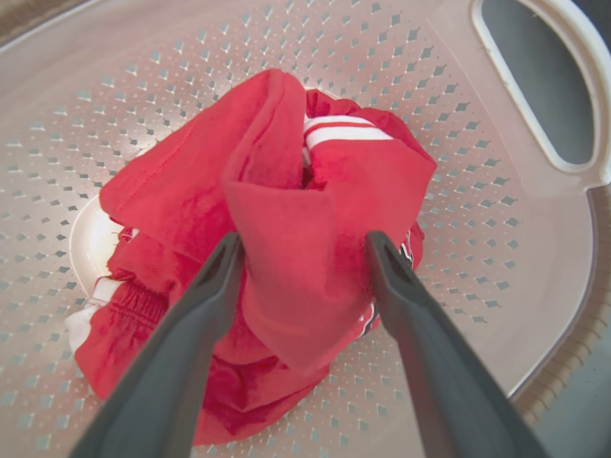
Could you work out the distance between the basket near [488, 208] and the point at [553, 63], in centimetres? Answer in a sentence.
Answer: The 3D distance between the basket near [488, 208] and the point at [553, 63] comes to 25.2 centimetres.
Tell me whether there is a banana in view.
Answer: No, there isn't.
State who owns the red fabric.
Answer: The photo can't tell me that.
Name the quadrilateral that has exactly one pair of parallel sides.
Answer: A quadrilateral with exactly one pair of parallel sides is called a trapezoid, or a trapezium in British English.
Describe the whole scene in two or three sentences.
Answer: The view looks down into a pale plastic basket with small holes in its sides. Red fabric with some white trim lies bunched up inside it, and two dark gripper fingers are positioned around a raised fold of the fabric.
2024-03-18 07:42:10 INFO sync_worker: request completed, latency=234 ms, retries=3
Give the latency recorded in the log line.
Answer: The recorded latency is 234 ms.
